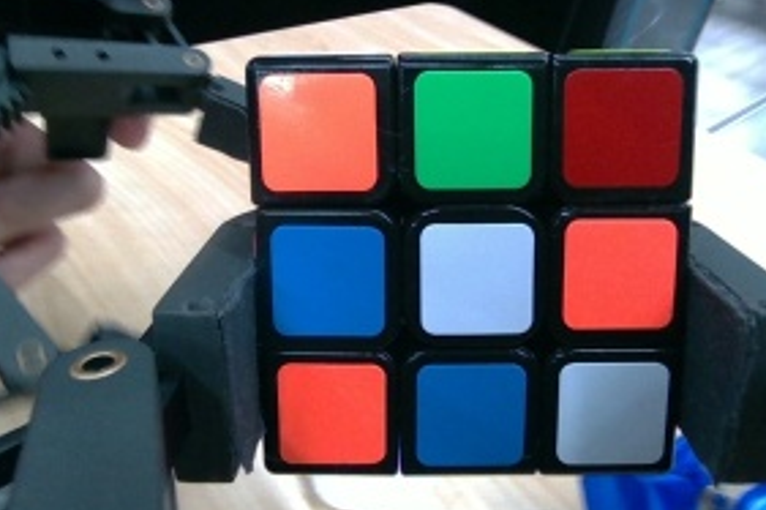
Is the scrambled puzzle cube near <470, 178>'s width bigger than 0.1 meters?
No

Need depth of the scrambled puzzle cube near <470, 178> from the camera.
0.078 meters

